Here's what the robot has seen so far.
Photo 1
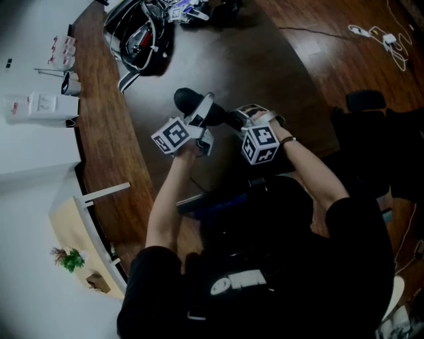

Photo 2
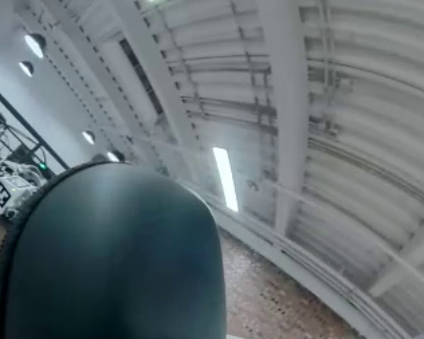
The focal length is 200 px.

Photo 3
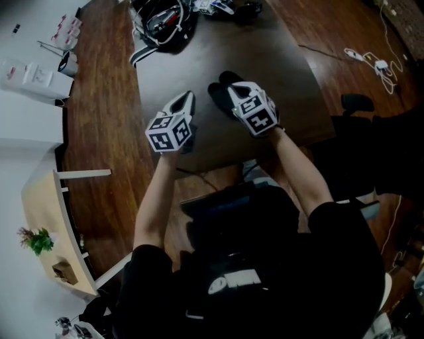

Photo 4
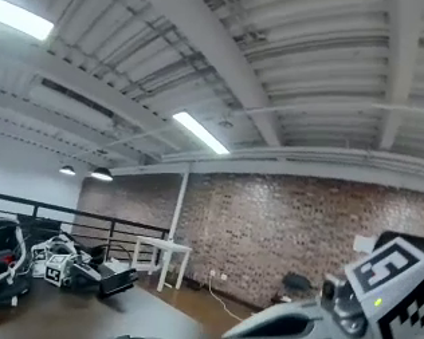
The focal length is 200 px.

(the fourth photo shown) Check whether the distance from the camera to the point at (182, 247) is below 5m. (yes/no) Yes.
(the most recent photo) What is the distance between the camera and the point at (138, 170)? 5.10m.
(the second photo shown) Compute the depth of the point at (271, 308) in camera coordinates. 2.66m.
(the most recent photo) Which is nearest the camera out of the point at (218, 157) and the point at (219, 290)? The point at (219, 290).
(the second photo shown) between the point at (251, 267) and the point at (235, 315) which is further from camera The point at (251, 267).
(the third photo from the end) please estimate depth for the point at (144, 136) 4.55m.
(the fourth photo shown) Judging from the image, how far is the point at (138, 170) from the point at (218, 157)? 2.22m.
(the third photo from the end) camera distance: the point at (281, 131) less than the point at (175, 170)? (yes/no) Yes.
